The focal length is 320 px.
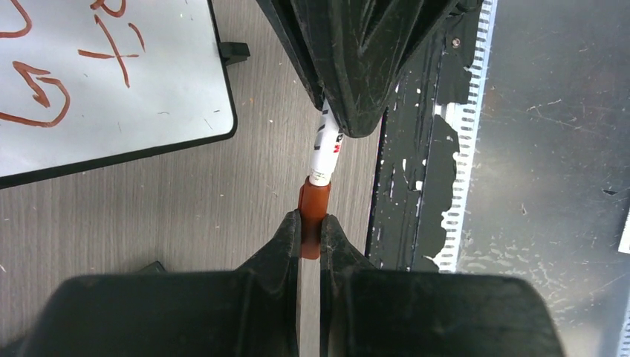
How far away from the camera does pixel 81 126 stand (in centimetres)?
18.9

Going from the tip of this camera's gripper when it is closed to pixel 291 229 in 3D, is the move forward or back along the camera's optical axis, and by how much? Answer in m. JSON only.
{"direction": "back", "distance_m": 0.033}

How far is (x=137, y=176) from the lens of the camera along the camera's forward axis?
0.32 m

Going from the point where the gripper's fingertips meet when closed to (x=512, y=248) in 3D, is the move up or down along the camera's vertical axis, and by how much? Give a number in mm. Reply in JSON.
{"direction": "down", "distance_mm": 76}

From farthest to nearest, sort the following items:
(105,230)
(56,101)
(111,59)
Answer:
(105,230) > (111,59) > (56,101)

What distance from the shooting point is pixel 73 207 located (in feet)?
1.02

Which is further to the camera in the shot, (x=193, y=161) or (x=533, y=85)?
(x=533, y=85)

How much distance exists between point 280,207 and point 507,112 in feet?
1.04

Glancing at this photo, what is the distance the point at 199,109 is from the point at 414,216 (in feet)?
0.91

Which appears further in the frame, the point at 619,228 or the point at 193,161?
the point at 619,228

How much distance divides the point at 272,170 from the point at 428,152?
19.2 centimetres

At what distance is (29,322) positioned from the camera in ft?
1.03

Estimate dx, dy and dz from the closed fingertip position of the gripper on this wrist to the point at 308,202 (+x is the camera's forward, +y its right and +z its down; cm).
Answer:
(-1.5, 0.0, -0.9)

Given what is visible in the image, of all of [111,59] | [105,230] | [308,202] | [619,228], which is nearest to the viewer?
[308,202]

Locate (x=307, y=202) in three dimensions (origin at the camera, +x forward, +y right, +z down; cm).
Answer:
(13.4, -0.3, 0.9)

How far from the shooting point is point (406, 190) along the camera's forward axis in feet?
1.30

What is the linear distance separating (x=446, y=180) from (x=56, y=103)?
15.28 inches

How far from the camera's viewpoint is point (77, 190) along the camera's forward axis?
0.31 metres

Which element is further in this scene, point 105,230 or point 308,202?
point 105,230

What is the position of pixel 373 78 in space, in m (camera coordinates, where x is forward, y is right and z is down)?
(0.099, 0.018, -0.032)

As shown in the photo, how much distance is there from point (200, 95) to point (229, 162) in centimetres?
8.5

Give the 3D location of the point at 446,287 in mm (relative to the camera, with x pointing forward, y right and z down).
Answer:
(33, 14, 11)

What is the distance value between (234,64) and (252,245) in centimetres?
19.5

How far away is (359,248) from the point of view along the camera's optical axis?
0.39m

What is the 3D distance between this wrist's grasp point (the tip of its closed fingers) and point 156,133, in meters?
0.15

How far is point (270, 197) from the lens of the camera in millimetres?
356

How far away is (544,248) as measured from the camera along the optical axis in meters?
0.46
